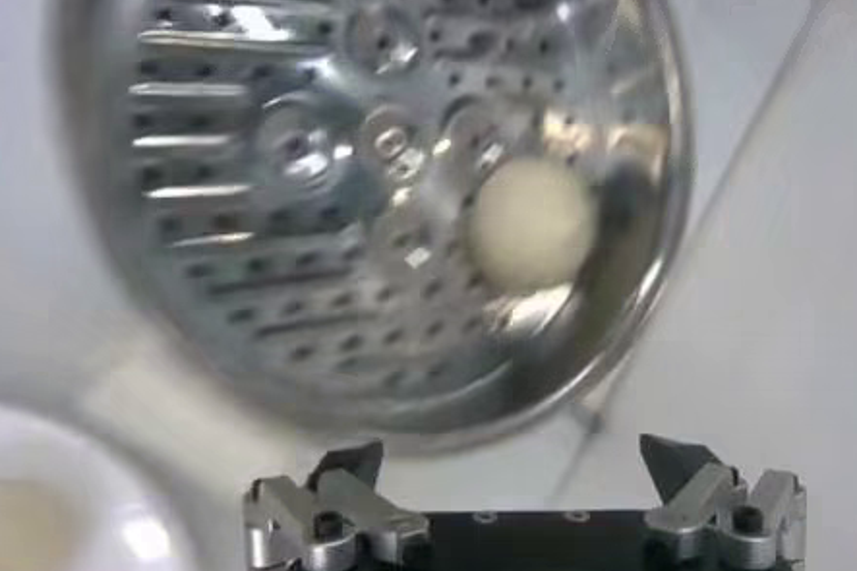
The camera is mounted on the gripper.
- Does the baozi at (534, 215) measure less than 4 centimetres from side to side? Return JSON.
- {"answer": false}
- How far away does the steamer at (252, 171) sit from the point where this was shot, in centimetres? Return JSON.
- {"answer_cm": 30.3}
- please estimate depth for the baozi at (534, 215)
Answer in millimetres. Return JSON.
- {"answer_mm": 338}
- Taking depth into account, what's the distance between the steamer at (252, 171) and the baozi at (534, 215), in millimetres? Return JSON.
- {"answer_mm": 142}
